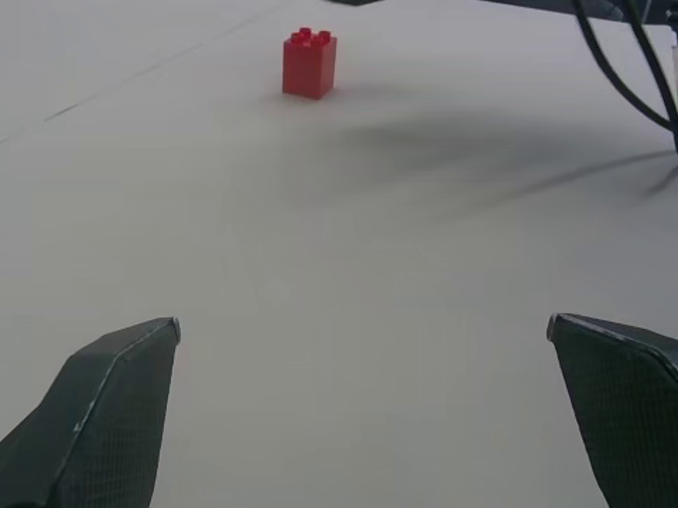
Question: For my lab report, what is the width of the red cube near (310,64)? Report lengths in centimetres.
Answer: Around 3.7 cm

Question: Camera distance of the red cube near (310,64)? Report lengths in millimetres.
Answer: Around 396 mm

